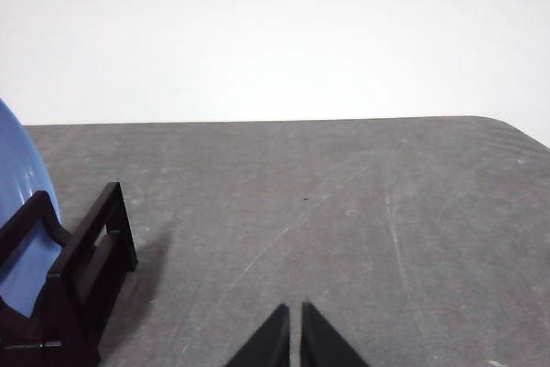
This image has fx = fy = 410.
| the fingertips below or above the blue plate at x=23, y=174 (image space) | below |
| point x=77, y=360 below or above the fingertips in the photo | below |
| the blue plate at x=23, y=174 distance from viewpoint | 319 mm |
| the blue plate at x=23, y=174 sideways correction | left 208 mm |
